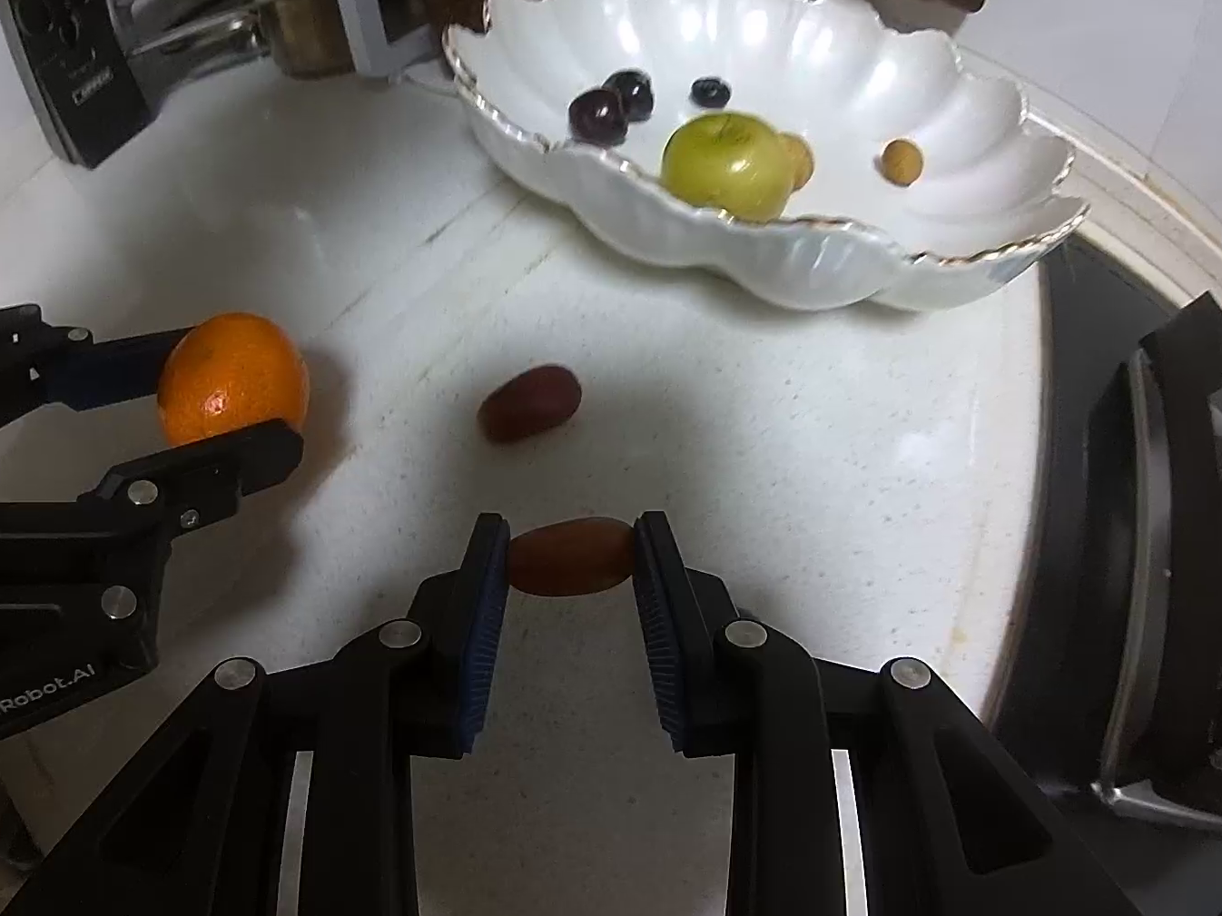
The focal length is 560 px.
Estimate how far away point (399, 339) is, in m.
0.195
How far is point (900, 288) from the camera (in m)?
0.138
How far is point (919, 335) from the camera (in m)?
0.187
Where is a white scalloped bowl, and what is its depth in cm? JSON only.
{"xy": [822, 70], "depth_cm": 28.0}
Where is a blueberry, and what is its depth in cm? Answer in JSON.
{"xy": [630, 83], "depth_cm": 24.7}
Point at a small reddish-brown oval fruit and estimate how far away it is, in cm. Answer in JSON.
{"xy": [574, 557], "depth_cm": 11.4}
